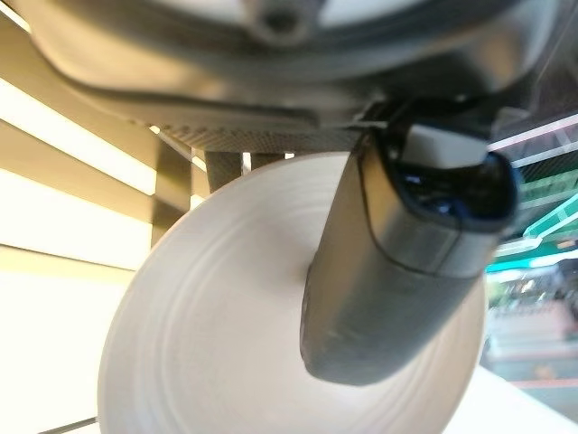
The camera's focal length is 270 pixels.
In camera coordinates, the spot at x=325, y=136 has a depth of 7 cm.
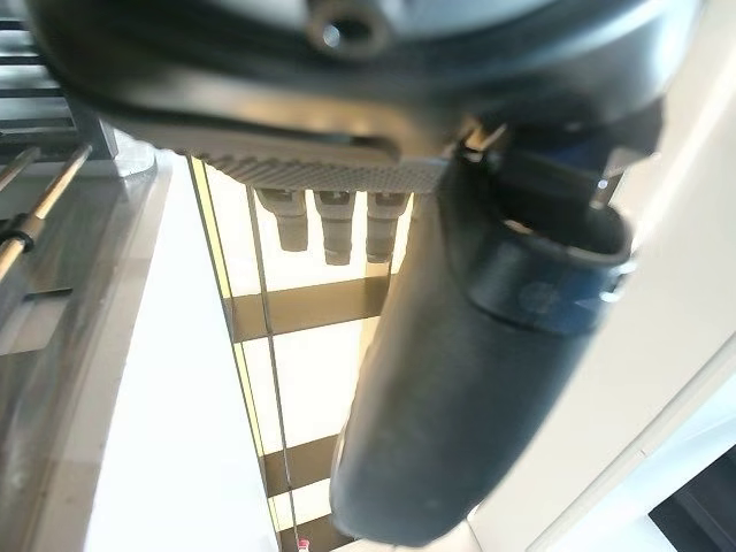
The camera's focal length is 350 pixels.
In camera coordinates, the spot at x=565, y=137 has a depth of 5 cm.
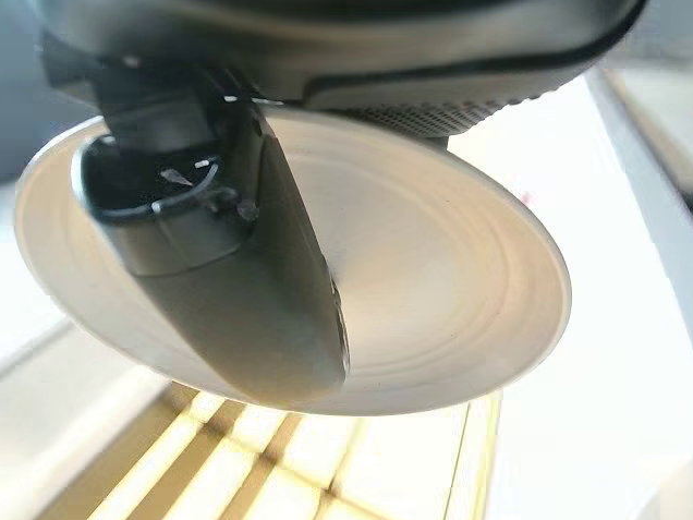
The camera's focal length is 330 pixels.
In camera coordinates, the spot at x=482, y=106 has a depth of 6 cm.
